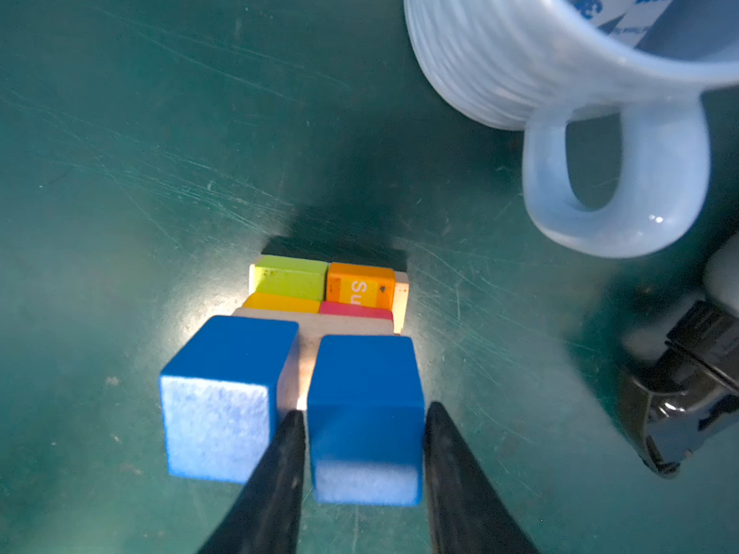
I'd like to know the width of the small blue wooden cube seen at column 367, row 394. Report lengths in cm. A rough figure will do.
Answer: approximately 3 cm
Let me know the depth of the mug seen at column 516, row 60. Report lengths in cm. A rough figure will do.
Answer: approximately 8 cm
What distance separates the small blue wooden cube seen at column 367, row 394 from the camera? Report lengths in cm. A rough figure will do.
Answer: approximately 8 cm
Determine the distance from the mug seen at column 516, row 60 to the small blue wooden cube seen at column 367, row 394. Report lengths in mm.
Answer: approximately 82 mm
